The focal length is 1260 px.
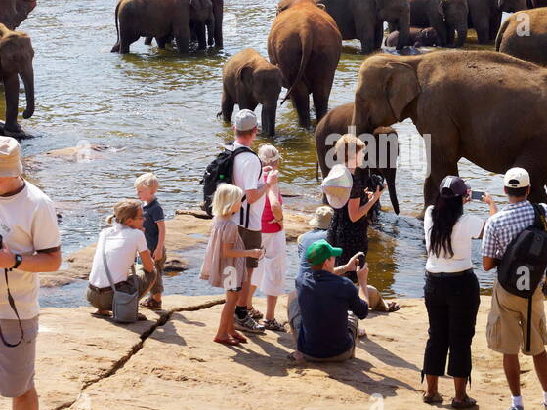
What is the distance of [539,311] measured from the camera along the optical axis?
8.16 m

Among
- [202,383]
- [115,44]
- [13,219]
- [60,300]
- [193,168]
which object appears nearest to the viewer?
[13,219]

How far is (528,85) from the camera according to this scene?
12673 millimetres

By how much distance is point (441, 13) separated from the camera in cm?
2727

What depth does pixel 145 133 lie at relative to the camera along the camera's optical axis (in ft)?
62.5

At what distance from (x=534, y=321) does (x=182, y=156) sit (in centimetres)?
994

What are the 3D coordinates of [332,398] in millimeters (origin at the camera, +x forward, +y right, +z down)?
(8512, 400, 1307)

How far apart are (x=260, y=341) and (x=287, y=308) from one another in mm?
398

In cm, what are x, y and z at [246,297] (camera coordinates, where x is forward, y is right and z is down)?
(997, -21, 73)

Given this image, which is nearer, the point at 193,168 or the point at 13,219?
the point at 13,219

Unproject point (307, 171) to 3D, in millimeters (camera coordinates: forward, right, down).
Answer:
(16659, 447, -444)

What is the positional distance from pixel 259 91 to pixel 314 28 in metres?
1.72

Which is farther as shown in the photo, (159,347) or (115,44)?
(115,44)

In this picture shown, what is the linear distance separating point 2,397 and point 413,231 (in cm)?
691

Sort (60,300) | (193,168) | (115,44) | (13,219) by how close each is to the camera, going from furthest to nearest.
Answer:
(115,44), (193,168), (60,300), (13,219)

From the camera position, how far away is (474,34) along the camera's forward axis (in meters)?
29.5

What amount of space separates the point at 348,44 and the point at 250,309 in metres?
18.3

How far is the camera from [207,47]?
27.4 m

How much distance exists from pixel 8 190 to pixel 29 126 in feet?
43.7

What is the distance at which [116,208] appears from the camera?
32.6 feet

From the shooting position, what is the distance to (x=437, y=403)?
8.50 metres

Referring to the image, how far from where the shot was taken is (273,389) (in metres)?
8.64

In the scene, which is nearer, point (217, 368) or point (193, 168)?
point (217, 368)
